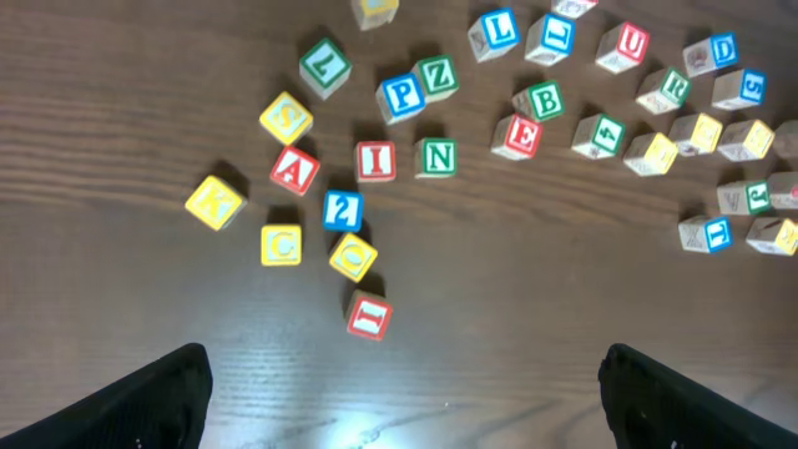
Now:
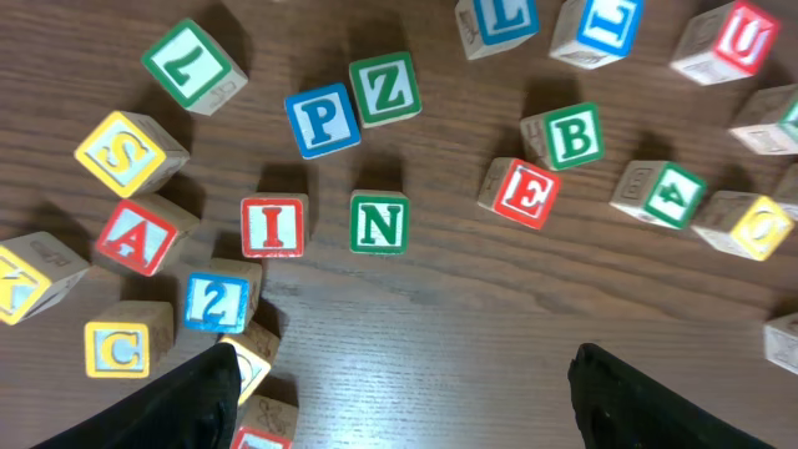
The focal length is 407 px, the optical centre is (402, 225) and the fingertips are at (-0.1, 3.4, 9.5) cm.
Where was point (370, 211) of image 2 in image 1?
[434, 148]
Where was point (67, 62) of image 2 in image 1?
[238, 70]
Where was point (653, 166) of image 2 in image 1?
[594, 118]
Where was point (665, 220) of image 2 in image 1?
[605, 150]
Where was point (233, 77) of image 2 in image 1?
[349, 72]
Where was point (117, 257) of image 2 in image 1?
[283, 182]
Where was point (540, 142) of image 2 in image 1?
[527, 106]
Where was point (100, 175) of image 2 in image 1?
[273, 131]
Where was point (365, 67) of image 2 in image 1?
[426, 63]
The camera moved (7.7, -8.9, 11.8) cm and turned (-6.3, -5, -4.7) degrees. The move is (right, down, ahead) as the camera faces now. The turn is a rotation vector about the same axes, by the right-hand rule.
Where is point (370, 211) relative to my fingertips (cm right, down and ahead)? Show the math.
In image 1: (434, 148)
Lens distortion: small
With the camera's turn undone = (434, 148) rotated by (6.3, 5, 4.7) degrees = (480, 104)
Parallax in x = 480 - 370 = 110 px
Pixels from centre = 480 - 402 = 78 px
Depth = (focal length · move right - pixels from centre · move ahead) / parallax = (407 · 7.7 - 78 · 11.8) / 110 = (3133.9 - 920.4) / 110 = 2213.5 / 110 = 20.1 cm
Right of the camera = (x - centre x) · depth / focal length = (370 - 402) · 20.1 / 407 = -1.6 cm
Down from the camera = (y - centre y) · depth / focal length = (211 - 225) · 20.1 / 407 = -0.7 cm
From the fingertips = (right, down, depth) - fingertips = (-1.6, -0.7, 20.1) - (-0.1, 3.4, 9.5) = (-1.5, -4.1, 10.6) cm
Would closing now pinch that exact spot? no
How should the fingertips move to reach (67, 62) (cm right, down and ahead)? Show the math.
In image 1: (238, 70)
Lens distortion: small
With the camera's turn undone = (238, 70) rotated by (6.3, 5, 4.7) degrees = (286, 10)
Parallax in x = 286 - 67 = 219 px
Pixels from centre = 286 - 402 = -116 px
Depth = (focal length · move right - pixels from centre · move ahead) / parallax = (407 · 7.7 - (-116) · 11.8) / 219 = (3133.9 - (-1368.8)) / 219 = 4502.7 / 219 = 20.6 cm
Right of the camera ≈ -17.2 cm
Down from the camera ≈ -8.3 cm
From the fingertips = (right, down, depth) - fingertips = (-17.2, -8.3, 20.6) - (-0.1, 3.4, 9.5) = (-17.1, -11.7, 11.1) cm
Would closing now pinch that exact spot? no
